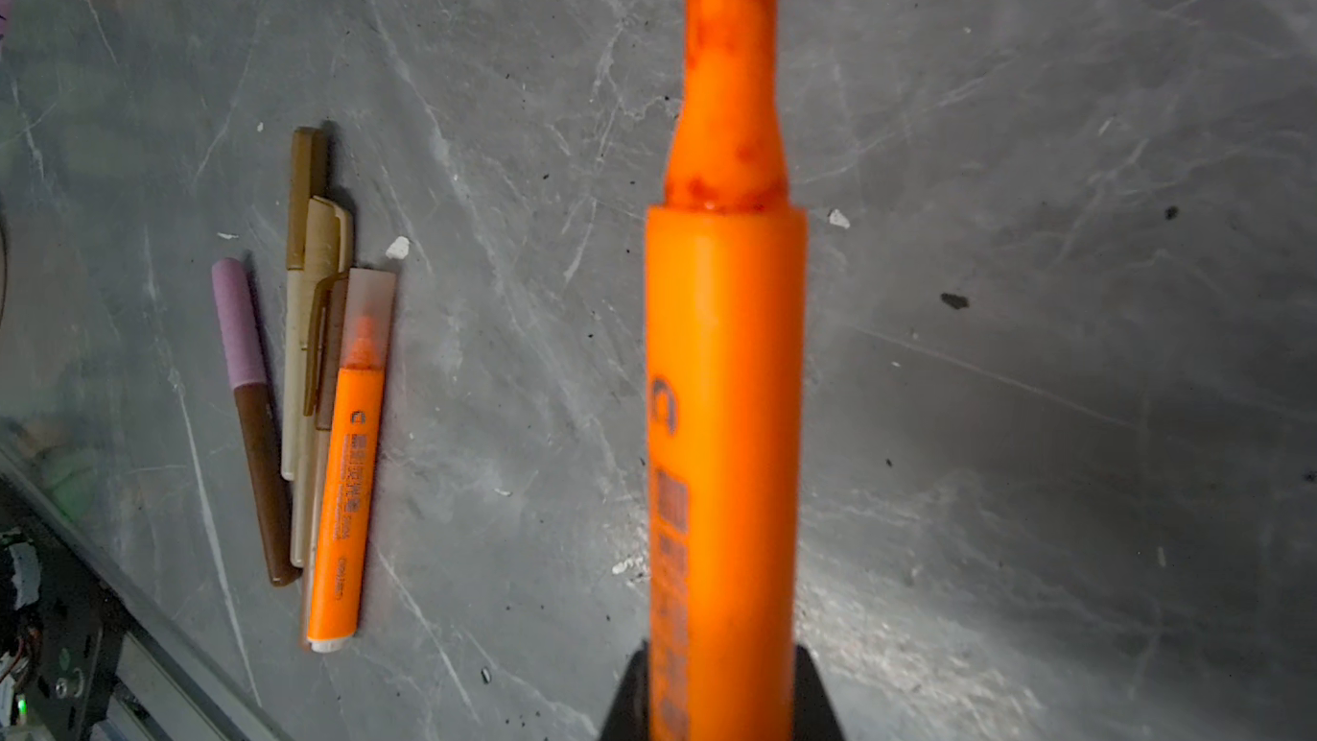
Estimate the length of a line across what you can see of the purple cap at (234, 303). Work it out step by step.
Physical span ≈ 5.7 cm
Edges: (226, 258), (249, 384)
Span in the image = √((249 − 226)² + (384 − 258)²) = 128 px
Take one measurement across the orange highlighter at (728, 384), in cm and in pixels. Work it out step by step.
Physical span ≈ 1.4 cm
Edges: (648, 383), (800, 386)
Span in the image = √((800 − 648)² + (386 − 383)²) = 152 px
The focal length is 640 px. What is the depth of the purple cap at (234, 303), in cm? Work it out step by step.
Depth = focal length × physical span ÷ span in the image = 640 × 5.7 ÷ 128 = 28.5 cm
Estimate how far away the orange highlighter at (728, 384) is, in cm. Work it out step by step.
Depth = focal length × physical span ÷ span in the image = 640 × 1.4 ÷ 152 = 5.9 cm
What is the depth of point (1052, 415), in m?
0.145
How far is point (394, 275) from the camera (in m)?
0.251
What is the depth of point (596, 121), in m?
0.211
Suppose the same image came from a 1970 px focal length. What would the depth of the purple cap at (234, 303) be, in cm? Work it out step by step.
Depth = focal length × physical span ÷ span in the image = 1970 × 5.7 ÷ 128 = 87.7 cm
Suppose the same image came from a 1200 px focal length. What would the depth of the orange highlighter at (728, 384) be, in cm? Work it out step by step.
Depth = focal length × physical span ÷ span in the image = 1200 × 1.4 ÷ 152 = 11.1 cm
